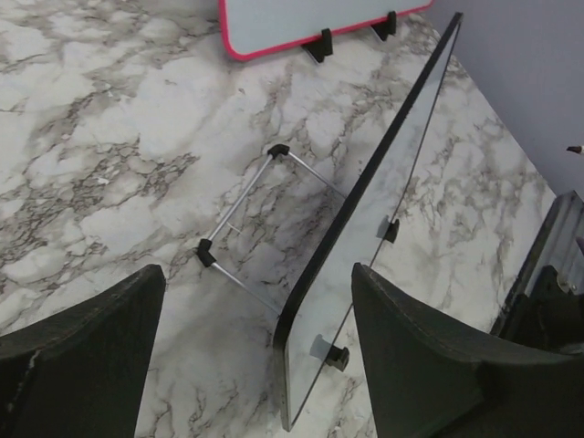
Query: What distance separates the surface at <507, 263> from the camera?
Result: 58.2 centimeters.
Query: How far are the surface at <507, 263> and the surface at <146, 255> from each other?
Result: 50.6 centimeters.
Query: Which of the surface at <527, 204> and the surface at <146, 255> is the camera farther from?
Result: The surface at <527, 204>.
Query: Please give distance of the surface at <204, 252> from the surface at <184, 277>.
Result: 2.8 centimeters.
